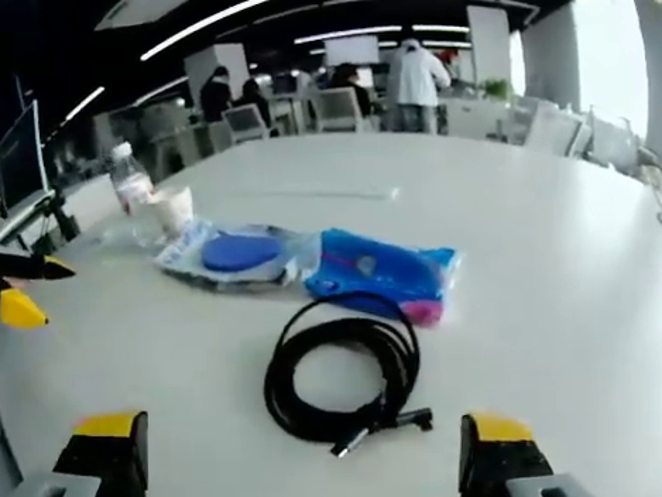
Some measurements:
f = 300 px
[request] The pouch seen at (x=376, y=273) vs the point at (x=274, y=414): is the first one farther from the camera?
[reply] Yes.
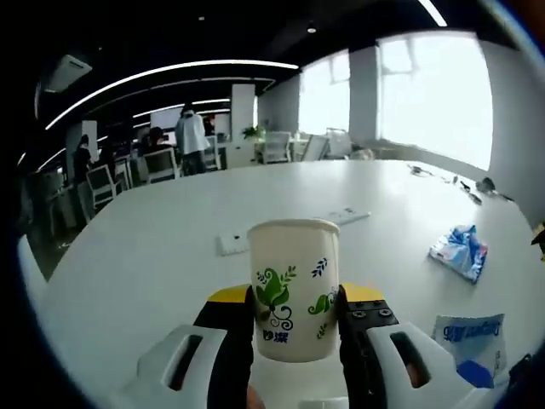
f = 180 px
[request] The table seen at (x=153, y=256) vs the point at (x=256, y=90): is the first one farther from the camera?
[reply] No.
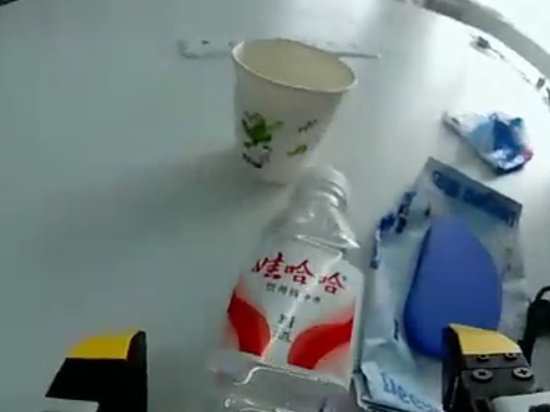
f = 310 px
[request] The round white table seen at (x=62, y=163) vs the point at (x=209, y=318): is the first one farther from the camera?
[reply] Yes.
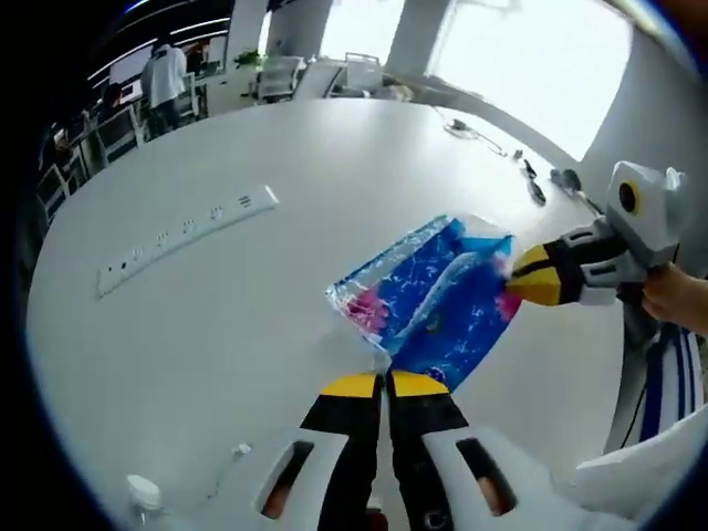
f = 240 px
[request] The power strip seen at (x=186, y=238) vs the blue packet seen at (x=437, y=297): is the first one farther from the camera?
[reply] Yes.
